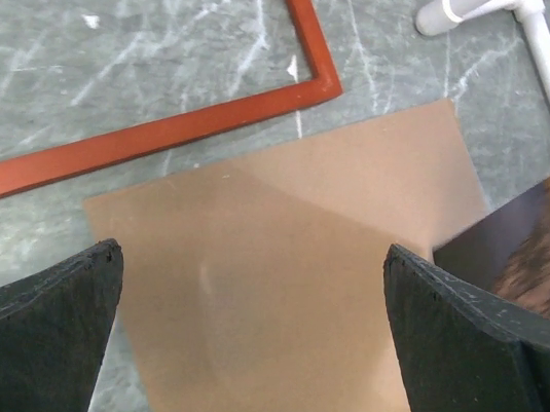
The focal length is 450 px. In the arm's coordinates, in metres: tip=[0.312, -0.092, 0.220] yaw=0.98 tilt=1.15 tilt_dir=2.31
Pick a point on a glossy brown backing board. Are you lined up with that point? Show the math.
Glossy brown backing board: at (254, 235)
Where the gripper would land if it went straight down: (133, 269)
Gap right in the image ≈ 0.096 m
Gap up in the image ≈ 0.031 m
Image right, in the arm's axes = (cos(yaw), sin(yaw)) = (cos(0.98), sin(0.98)) = (0.557, 0.830)
Image up, in the arm's axes = (-sin(yaw), cos(yaw)) = (-0.830, 0.557)
Move = gap right * image right + gap up * image up = 0.096 * (0.557, 0.830) + 0.031 * (-0.830, 0.557) = (0.028, 0.097) m
Goal = tip + move = (0.312, -0.092) + (0.028, 0.097) = (0.340, 0.005) m
Distance to move = sqrt(0.028^2 + 0.097^2) = 0.101 m
Lined up (within 0.02 m)? 0.101 >= 0.02, so no
